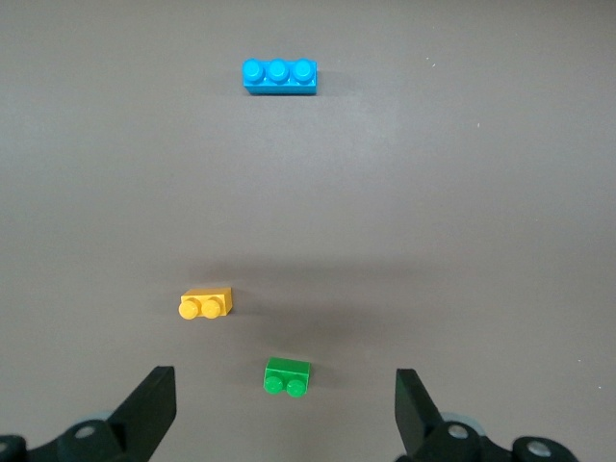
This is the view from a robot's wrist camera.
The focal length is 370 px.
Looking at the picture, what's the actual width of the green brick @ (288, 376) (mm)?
46
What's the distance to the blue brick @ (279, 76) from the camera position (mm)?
463
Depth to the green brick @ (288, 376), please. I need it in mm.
527
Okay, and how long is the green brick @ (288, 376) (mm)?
66
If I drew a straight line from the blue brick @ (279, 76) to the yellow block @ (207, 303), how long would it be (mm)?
309
